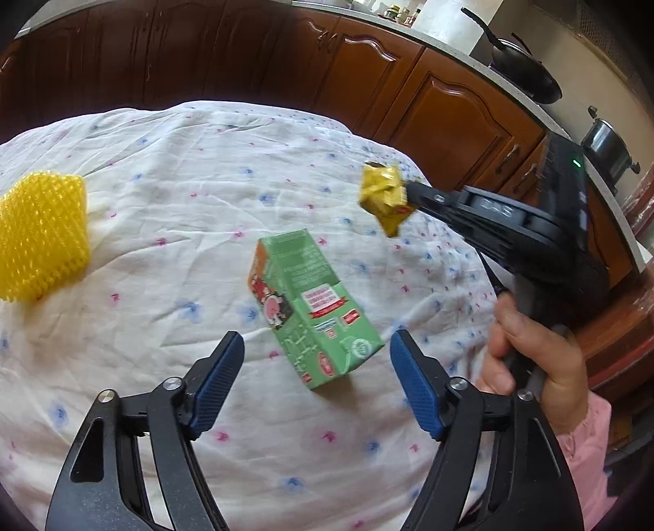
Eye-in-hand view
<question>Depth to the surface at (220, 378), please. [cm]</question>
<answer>The surface at (220, 378) appears at a camera distance of 8.7 cm.</answer>
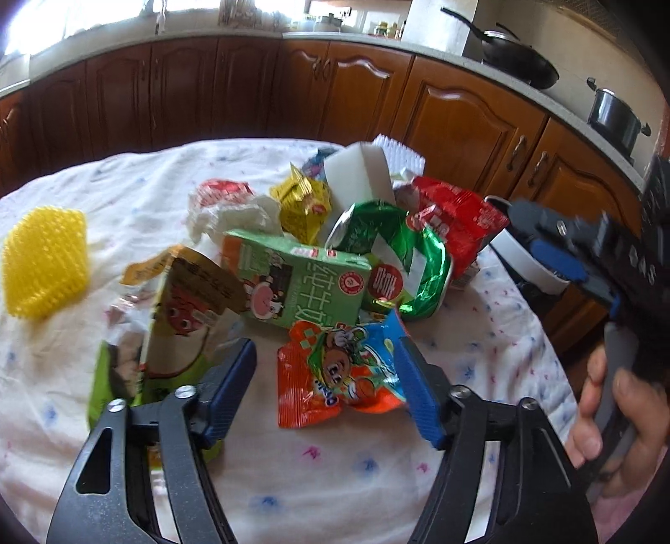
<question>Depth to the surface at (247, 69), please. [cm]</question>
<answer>The surface at (247, 69) appears at a camera distance of 102.3 cm.</answer>
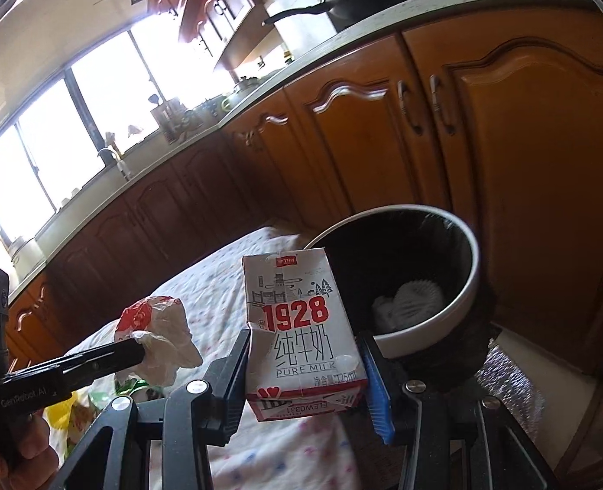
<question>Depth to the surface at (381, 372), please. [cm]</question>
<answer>The surface at (381, 372) appears at a camera distance of 8.2 cm.</answer>
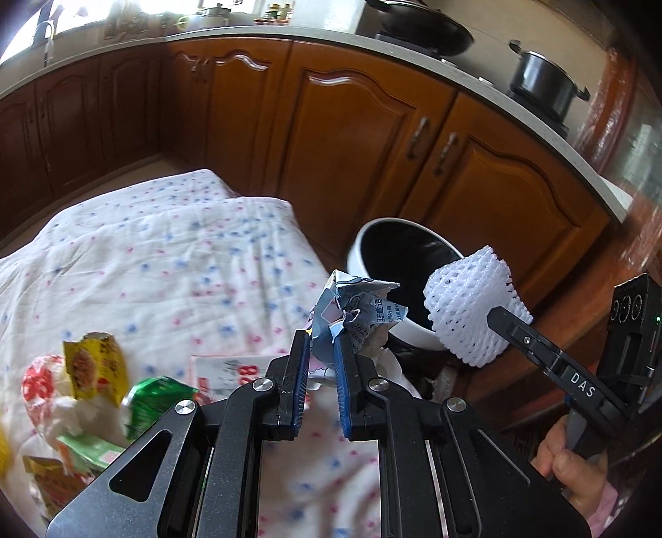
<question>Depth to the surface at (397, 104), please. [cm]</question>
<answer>The surface at (397, 104) appears at a camera distance of 45.2 cm.</answer>
